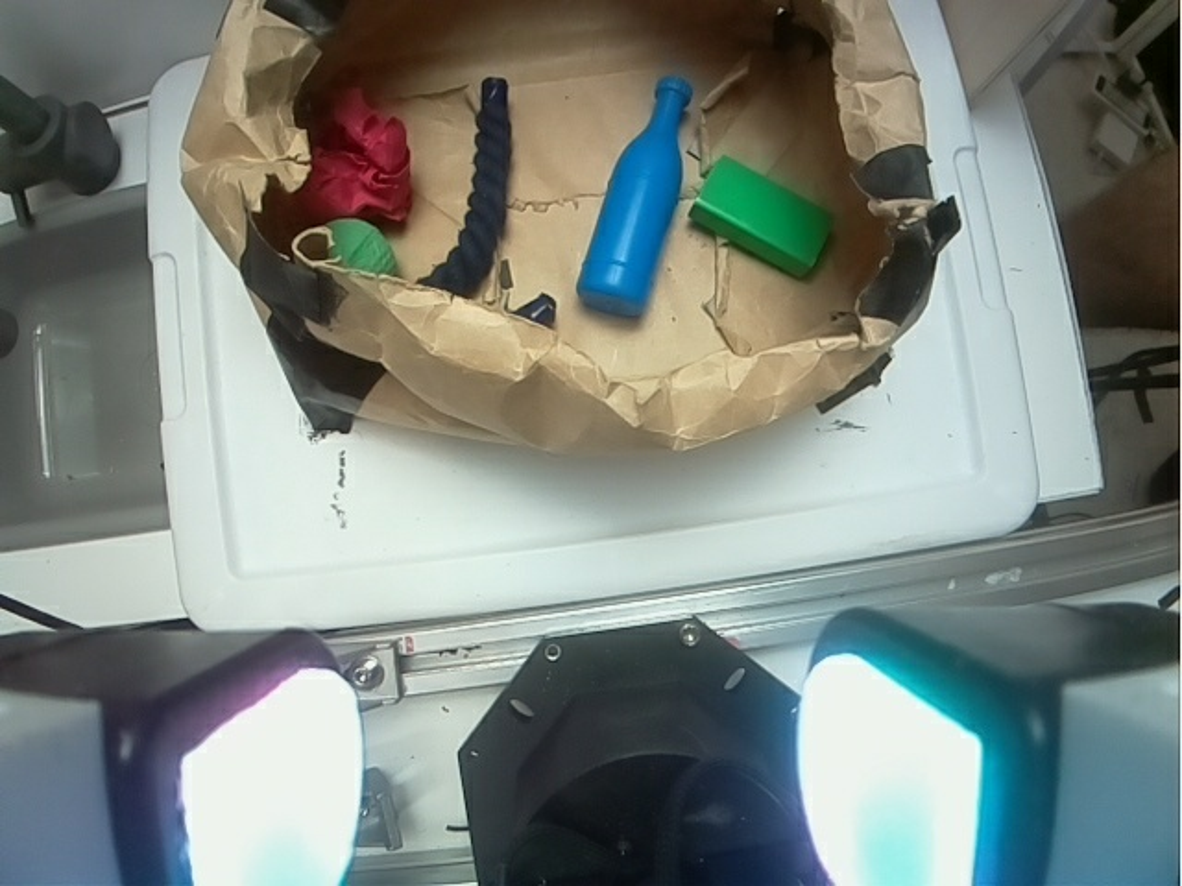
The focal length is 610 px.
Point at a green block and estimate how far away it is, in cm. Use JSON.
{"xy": [761, 215], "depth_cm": 27.1}
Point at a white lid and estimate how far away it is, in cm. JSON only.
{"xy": [610, 517], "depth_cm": 27.9}
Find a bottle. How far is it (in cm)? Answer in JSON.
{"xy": [632, 203], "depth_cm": 26.7}
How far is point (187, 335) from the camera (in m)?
0.285
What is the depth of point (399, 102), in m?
0.296
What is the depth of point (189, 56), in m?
0.296
